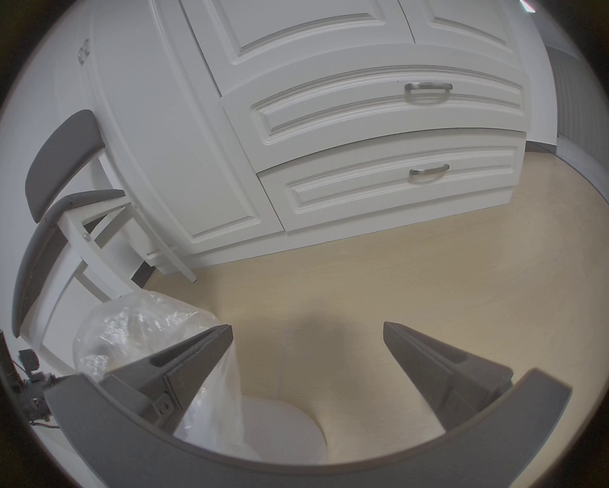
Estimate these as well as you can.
In the real scene, the spot at pixel (172, 163) and the spot at pixel (316, 120) are separated by 14.9 inches, point to point.
The camera depth at the spot at pixel (316, 120) is 10.5 inches.
Along the camera's viewing axis, the spot at pixel (172, 163) is 13.1 inches out.
From the viewpoint of this photo, the spot at pixel (161, 244) is 18.2 inches away.
The spot at pixel (294, 308) appears at a camera distance of 14.7 inches.
The range from the camera to the spot at pixel (413, 187) is 13.7 inches.
The spot at pixel (272, 190) is at a depth of 15.1 inches.
The spot at pixel (253, 211) appears at a camera distance of 16.9 inches.
